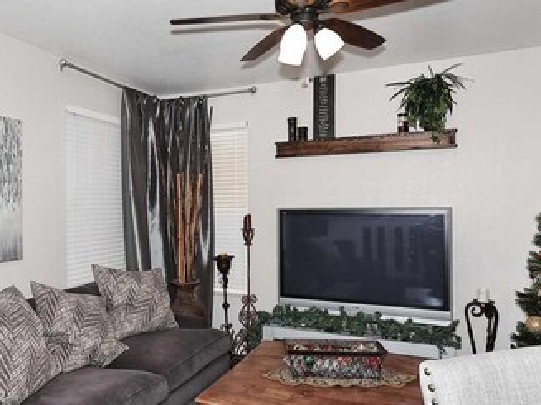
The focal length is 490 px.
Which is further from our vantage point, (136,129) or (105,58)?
(136,129)

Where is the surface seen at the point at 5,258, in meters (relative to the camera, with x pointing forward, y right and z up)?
(3.01, -1.77, -0.38)

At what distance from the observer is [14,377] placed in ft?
6.94

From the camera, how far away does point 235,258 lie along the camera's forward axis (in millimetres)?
4836

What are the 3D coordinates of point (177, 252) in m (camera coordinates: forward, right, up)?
(4.62, -0.91, -0.48)

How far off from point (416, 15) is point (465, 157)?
1423 millimetres

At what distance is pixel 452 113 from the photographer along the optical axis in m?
4.27

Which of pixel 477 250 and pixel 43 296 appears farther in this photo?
pixel 477 250

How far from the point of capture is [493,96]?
4.19 metres

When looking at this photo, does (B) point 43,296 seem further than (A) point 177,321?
No

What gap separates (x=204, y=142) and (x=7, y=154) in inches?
80.9

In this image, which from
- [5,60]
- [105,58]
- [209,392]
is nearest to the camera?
[209,392]

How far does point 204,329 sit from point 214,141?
6.68 ft

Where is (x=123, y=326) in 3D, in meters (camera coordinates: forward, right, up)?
(3.20, -1.01, -0.85)

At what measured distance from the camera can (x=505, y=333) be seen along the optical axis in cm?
416

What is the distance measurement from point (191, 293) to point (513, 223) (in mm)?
2615

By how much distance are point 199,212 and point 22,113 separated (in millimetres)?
1960

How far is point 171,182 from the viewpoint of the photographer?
15.5ft

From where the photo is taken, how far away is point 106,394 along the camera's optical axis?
227cm

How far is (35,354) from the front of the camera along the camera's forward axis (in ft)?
7.61

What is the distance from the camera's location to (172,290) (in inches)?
176

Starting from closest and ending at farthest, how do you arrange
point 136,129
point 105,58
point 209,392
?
point 209,392, point 105,58, point 136,129

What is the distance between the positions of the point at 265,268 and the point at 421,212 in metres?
1.48
